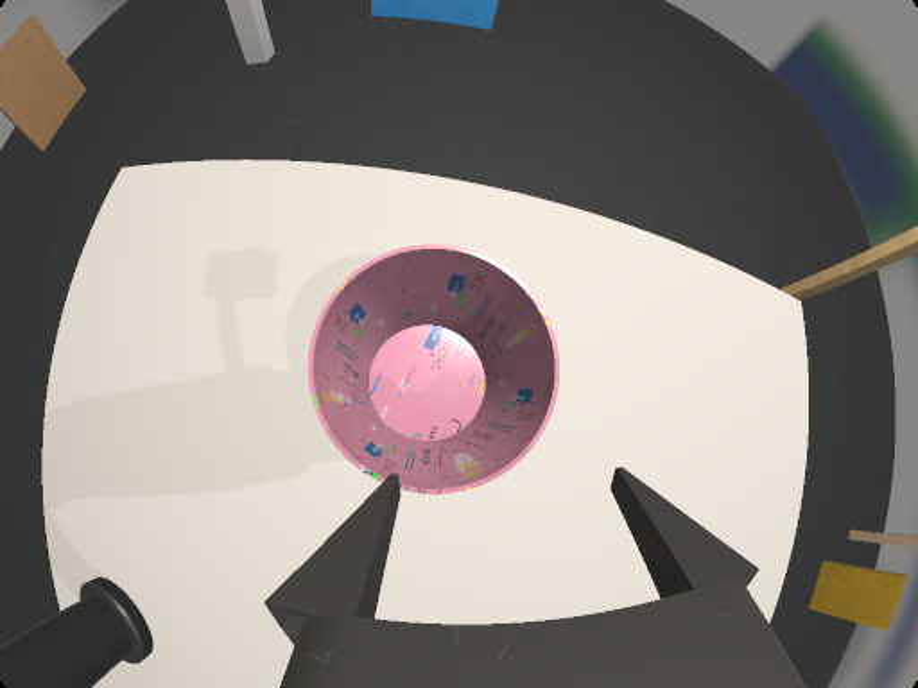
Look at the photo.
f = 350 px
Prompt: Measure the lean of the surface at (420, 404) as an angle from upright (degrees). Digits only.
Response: 90

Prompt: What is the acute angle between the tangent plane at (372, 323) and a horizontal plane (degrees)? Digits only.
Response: 79

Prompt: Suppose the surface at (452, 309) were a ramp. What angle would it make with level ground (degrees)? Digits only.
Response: 79

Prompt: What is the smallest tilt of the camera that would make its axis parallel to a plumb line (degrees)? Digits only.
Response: 14

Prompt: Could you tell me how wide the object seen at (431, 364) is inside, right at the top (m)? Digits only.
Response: 0.105

